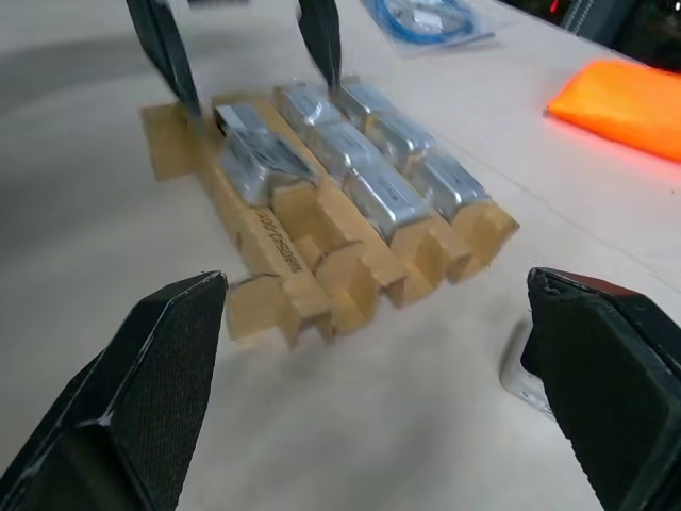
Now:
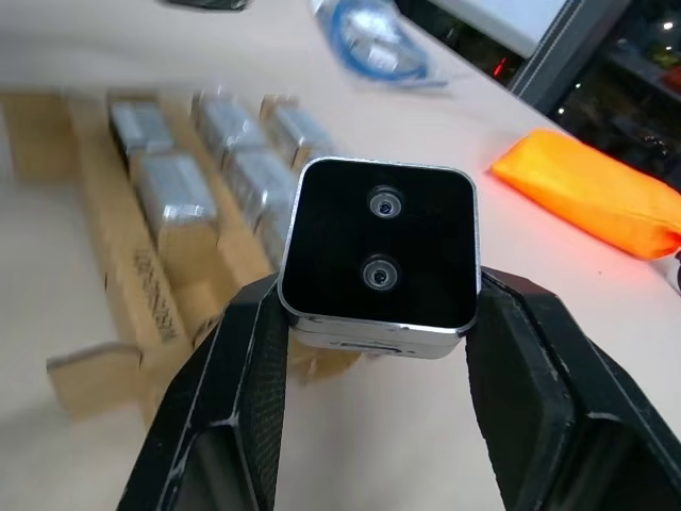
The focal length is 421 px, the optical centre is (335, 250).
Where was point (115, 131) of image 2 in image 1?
[221, 126]
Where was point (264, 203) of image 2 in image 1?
[348, 163]
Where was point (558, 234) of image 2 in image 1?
[624, 162]
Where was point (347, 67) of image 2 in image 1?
[395, 37]
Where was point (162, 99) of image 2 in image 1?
[250, 96]
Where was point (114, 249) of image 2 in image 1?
[242, 213]
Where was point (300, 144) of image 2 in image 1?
[368, 112]
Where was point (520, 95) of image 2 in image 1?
[576, 30]
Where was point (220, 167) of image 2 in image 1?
[307, 141]
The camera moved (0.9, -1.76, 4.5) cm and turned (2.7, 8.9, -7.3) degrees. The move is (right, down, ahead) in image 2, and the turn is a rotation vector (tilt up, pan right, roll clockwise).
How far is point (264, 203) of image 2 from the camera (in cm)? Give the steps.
In image 1: (348, 163)
Lens distortion: small
With the camera's turn undone = (348, 163) rotated by (-2.7, -8.9, 7.3) degrees = (292, 181)
Shift in x = 292 - 264 = 28 px
Pixels from centre = 292 - 335 = -43 px
Depth = (focal length * move right - pixels from centre * move ahead) / shift = (421 * 0.9 - (-43) * 4.5) / 28 = (378.9 - (-193.5)) / 28 = 572.4 / 28 = 20.4 cm
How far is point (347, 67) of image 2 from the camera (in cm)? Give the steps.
In image 1: (395, 37)
Lens distortion: small
With the camera's turn undone = (395, 37) rotated by (-2.7, -8.9, 7.3) degrees = (353, 69)
Shift in x = 353 - 347 = 6 px, too small to triangulate
Estimated depth ≈ 46.7 cm
